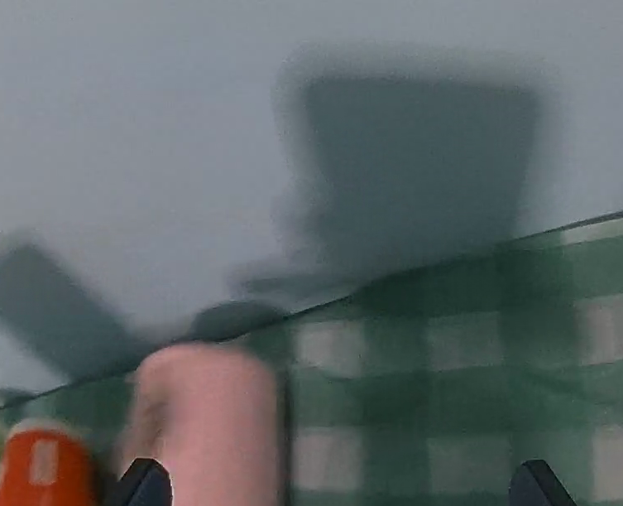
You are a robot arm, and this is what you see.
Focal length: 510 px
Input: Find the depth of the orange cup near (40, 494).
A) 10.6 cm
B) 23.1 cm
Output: B
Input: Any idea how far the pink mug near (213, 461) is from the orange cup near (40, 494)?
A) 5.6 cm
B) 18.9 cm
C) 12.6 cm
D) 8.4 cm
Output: C
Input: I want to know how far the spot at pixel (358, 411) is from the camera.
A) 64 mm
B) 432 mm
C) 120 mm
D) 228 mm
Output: D
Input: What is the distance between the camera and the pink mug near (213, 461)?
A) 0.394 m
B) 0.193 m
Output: B
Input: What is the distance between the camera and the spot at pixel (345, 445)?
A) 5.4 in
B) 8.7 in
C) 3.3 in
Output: B
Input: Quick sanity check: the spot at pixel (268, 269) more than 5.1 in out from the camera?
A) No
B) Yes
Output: B
